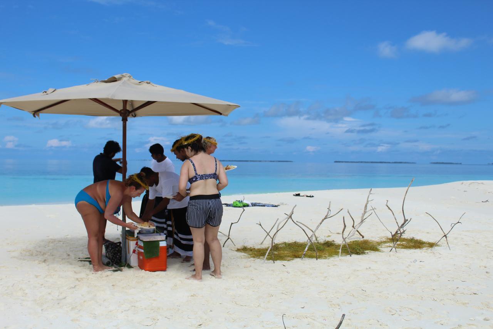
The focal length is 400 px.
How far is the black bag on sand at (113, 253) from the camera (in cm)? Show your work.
Endpoints: (112, 241), (112, 265)
True size ≈ 29.3 cm
Size in the image = 265 - 241 = 24 px
Distance from the camera = focal length · true size / size in the image = 400 · 29.3 / 24 = 488.3 cm
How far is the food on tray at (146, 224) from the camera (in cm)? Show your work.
Endpoints: (137, 224), (153, 224)
True size ≈ 18.7 cm
Size in the image = 153 - 137 = 16 px
Distance from the camera = focal length · true size / size in the image = 400 · 18.7 / 16 = 467.5 cm
